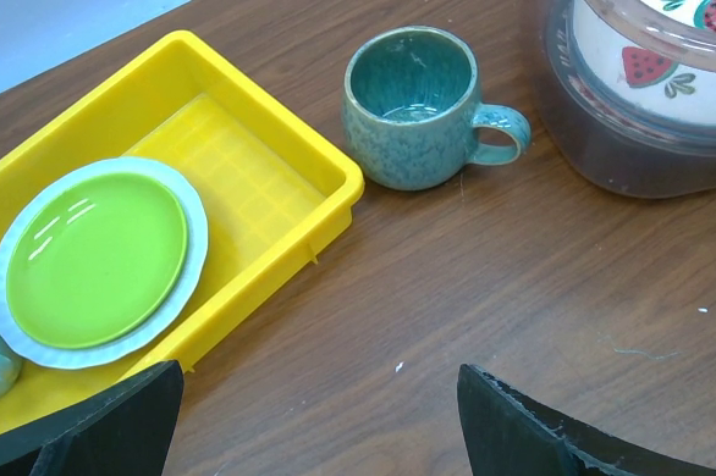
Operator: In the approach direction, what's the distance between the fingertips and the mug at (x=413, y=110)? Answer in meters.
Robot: ~0.312 meters.
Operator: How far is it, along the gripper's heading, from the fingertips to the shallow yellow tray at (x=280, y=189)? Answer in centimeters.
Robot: ~26.2 centimeters.
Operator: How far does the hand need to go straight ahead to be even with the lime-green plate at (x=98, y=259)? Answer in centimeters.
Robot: ~19.0 centimeters.
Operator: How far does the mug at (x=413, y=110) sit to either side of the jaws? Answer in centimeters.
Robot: Right 7.1 centimeters.
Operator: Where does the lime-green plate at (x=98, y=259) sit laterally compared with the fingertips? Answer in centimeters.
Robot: Left 18.3 centimeters.
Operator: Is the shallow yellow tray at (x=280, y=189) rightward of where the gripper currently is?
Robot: No.
